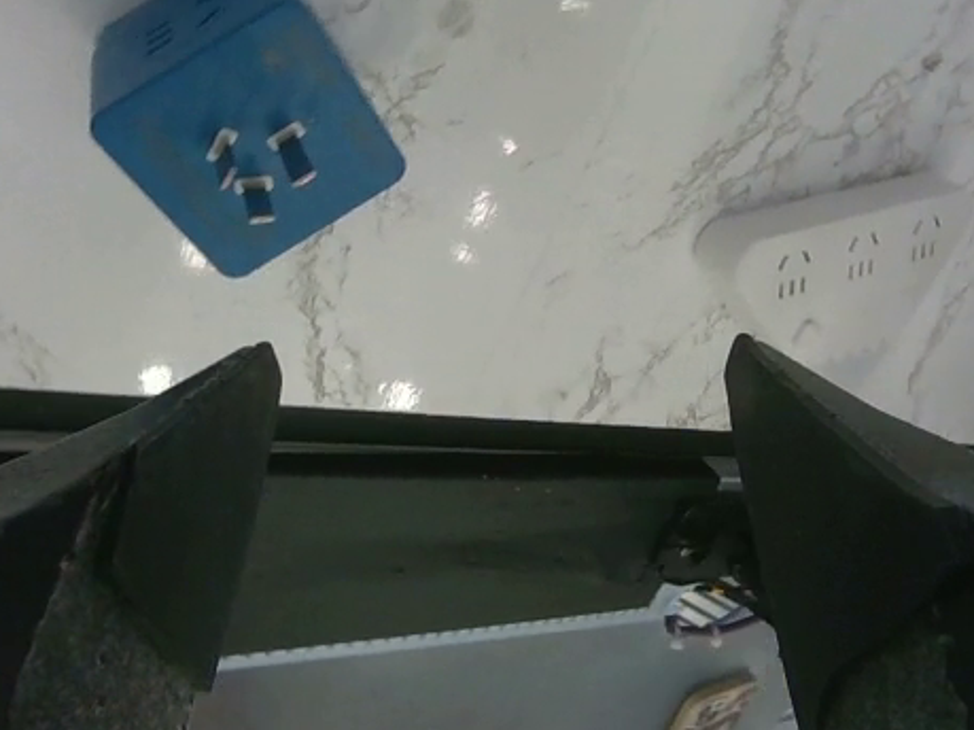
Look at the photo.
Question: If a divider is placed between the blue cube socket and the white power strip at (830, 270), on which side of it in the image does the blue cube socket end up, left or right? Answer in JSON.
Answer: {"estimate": "left"}

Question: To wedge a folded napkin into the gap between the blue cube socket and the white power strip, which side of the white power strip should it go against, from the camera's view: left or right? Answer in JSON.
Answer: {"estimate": "left"}

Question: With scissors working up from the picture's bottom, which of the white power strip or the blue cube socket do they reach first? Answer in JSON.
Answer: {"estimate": "the white power strip"}

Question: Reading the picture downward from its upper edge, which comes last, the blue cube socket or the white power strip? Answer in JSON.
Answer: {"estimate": "the white power strip"}

